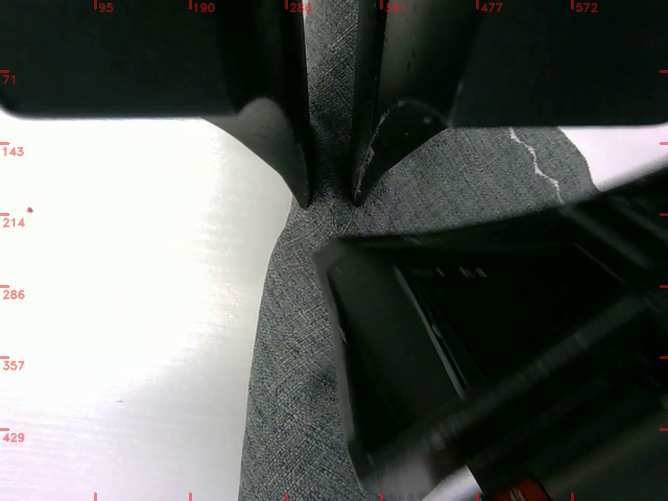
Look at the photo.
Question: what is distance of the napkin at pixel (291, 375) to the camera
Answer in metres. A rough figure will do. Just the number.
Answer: 0.14

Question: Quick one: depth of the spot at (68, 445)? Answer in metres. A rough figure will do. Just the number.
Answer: 0.14

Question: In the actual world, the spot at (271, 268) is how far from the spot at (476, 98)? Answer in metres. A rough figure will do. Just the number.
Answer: 0.12

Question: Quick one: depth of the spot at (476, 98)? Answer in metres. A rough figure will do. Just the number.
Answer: 0.03

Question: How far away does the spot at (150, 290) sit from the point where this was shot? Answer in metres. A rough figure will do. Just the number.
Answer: 0.15

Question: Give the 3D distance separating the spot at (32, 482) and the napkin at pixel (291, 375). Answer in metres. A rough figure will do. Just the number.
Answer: 0.10

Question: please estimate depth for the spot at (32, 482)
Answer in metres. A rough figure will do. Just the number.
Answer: 0.14

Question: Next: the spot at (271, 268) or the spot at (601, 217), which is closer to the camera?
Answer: spot at (601, 217)

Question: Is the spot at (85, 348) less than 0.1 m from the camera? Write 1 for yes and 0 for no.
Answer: 0

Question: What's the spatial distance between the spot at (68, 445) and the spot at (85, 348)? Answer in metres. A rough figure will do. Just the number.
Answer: 0.03

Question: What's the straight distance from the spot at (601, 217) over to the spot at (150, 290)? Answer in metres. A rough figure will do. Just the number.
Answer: 0.14

